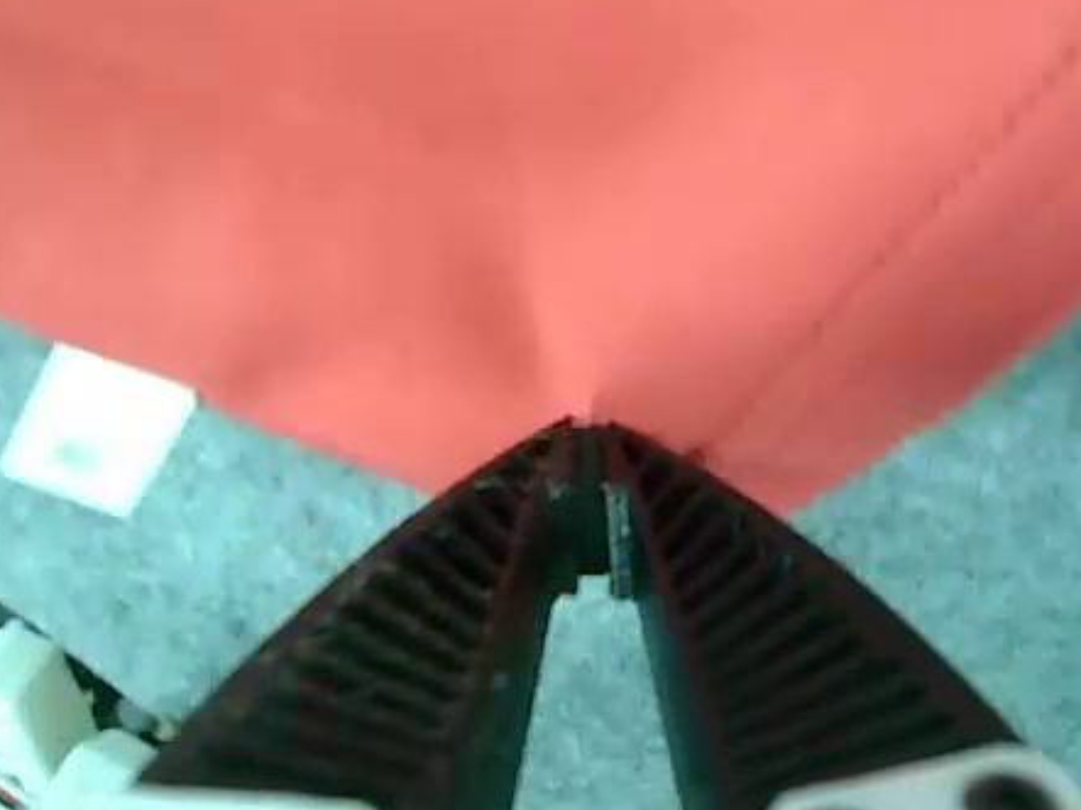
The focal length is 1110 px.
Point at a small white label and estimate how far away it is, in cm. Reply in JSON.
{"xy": [94, 427], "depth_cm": 16.8}
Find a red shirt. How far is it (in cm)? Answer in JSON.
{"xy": [644, 55], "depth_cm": 12.7}
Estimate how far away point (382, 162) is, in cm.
14.0
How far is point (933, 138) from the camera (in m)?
0.126
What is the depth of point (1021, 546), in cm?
16.0
